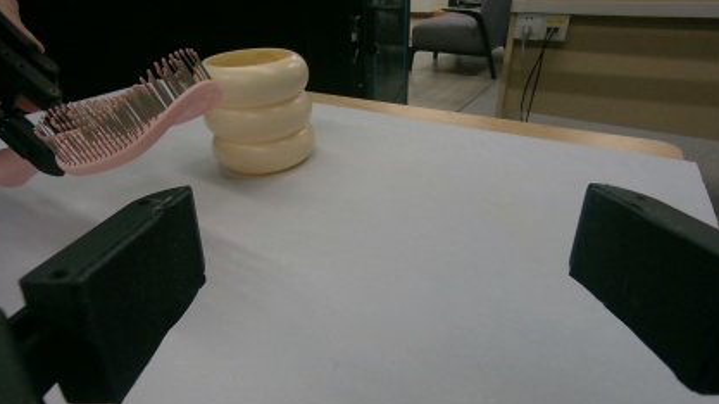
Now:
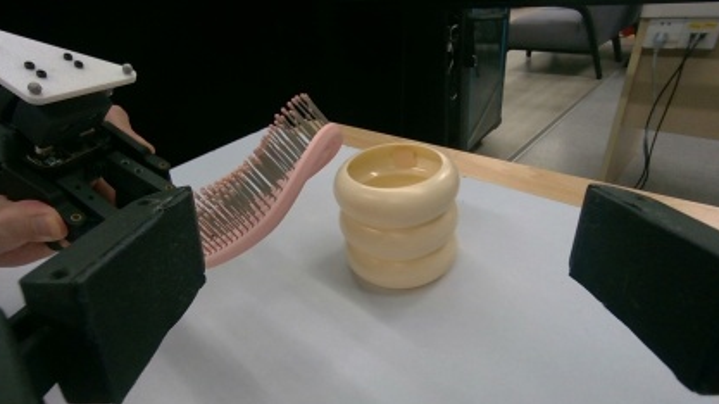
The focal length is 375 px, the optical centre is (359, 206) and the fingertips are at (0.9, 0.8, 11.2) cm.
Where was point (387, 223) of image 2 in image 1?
[242, 101]
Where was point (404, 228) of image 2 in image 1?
[257, 107]
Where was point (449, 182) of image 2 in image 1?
[296, 68]
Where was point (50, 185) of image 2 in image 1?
out of view
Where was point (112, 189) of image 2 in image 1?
out of view
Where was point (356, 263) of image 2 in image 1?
[221, 155]
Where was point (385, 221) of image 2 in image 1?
[239, 98]
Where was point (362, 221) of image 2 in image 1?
[219, 104]
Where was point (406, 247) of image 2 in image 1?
[261, 127]
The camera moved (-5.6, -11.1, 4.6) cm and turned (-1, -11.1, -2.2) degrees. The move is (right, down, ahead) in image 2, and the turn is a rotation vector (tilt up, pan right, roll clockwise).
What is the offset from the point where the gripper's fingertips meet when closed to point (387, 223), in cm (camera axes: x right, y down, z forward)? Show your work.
Same point in image 1: (242, 101)
Lens distortion: small
With the camera's turn undone = (242, 101) rotated by (1, 11.1, 2.2) degrees = (322, 95)
Parallax in y = 95 − 223 = -128 px
Pixels from centre = 95 − 206 = -111 px
Depth = (focal length × move down − pixels from centre × move ahead) ÷ parallax = (375 × (-11.1) − (-111) × 4.6) ÷ (-128) = (-4162.5 − (-510.6)) ÷ (-128) = -3651.9 ÷ (-128) = 28.5 cm
Right of the camera = (x − centre x) × depth ÷ focal length = (387 − 359) × 28.5 ÷ 375 = 2.1 cm
Down from the camera = (y − centre y) × depth ÷ focal length = (223 − 206) × 28.5 ÷ 375 = 1.3 cm
Offset = (right, down, depth) − fingertips = (2.1, 1.3, 28.5) − (0.9, 0.8, 11.2) = (1.2, 0.5, 17.3) cm
Would closing now pinch that exact spot? no
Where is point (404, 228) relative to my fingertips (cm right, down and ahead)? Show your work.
Same point in image 1: (257, 107)
Lens distortion: small
With the camera's turn undone = (257, 107) rotated by (1, 11.1, 2.2) degrees = (336, 101)
Parallax in y = 101 − 228 = -127 px
Pixels from centre = 101 − 206 = -105 px
Depth = (focal length × move down − pixels from centre × move ahead) ÷ parallax = (375 × (-11.1) − (-105) × 4.6) ÷ (-127) = (-4162.5 − (-483)) ÷ (-127) = -3679.5 ÷ (-127) = 29.0 cm
Right of the camera = (x − centre x) × depth ÷ focal length = (404 − 359) × 29.0 ÷ 375 = 3.5 cm
Down from the camera = (y − centre y) × depth ÷ focal length = (228 − 206) × 29.0 ÷ 375 = 1.7 cm
Offset = (right, down, depth) − fingertips = (3.5, 1.7, 29.0) − (0.9, 0.8, 11.2) = (2.6, 0.9, 17.8) cm
Would closing now pinch that exact spot? no
